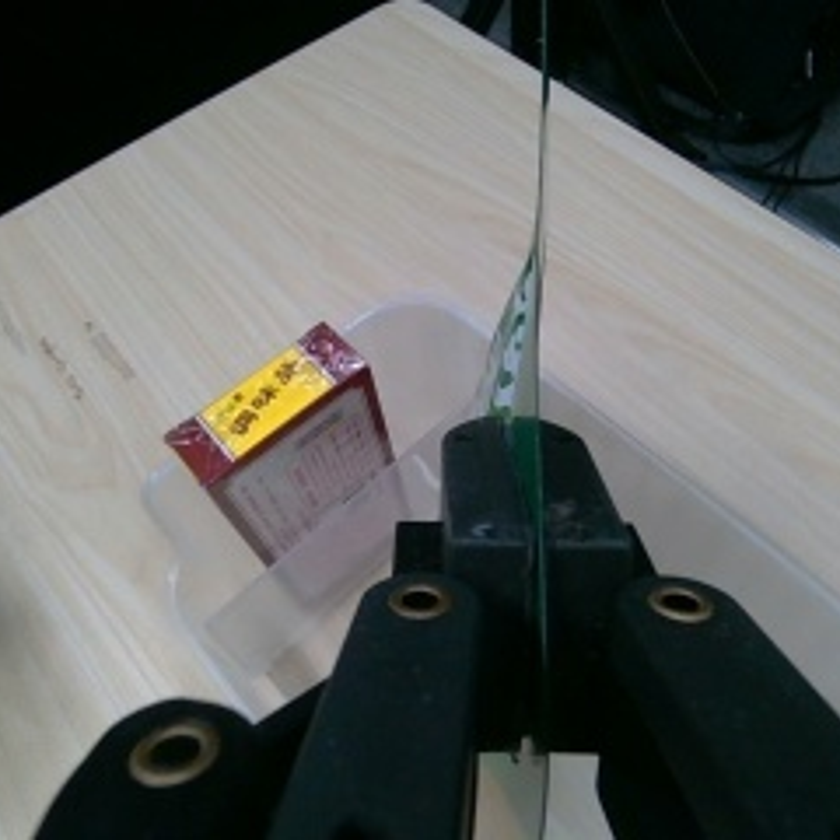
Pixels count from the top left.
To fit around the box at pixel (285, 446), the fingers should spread 0.058 meters.
